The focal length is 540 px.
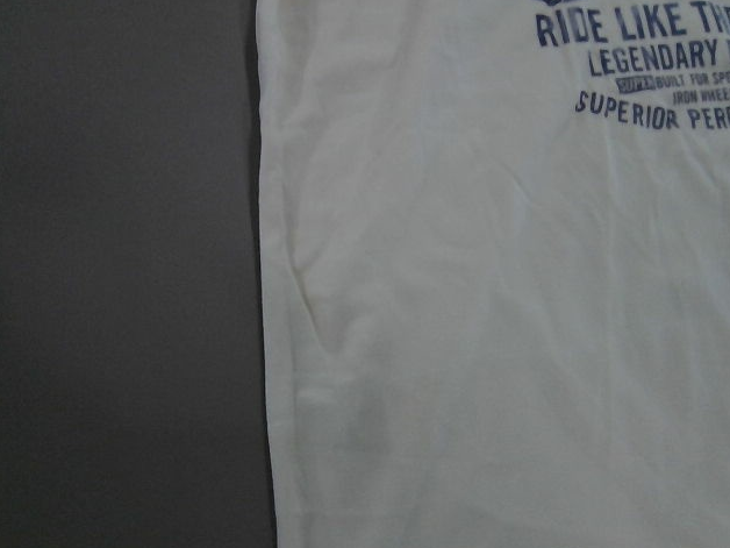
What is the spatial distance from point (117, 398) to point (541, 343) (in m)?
0.162

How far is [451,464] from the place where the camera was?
0.672ft

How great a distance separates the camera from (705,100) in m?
0.247

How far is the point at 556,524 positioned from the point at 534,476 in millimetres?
20

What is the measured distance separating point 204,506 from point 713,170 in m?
0.254

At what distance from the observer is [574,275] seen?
225 mm

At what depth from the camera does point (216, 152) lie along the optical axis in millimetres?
209

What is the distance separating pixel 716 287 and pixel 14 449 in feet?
0.919

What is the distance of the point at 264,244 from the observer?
0.206 m

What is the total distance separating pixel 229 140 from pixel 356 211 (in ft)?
0.185

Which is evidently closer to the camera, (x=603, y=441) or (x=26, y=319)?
(x=26, y=319)

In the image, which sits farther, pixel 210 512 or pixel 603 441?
pixel 603 441

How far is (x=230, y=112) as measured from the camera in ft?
0.697

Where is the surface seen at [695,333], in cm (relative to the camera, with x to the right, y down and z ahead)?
(14.0, 2.5, 22.8)

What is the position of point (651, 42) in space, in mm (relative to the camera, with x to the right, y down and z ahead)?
(131, -106, 246)

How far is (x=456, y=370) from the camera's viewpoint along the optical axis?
0.211m

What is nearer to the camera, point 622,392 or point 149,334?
point 149,334

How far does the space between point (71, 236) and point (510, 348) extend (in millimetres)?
171

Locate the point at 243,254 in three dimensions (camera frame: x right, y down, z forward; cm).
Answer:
(-4.6, -0.7, 20.5)

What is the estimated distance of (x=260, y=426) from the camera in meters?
0.197

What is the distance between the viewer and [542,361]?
0.218 metres
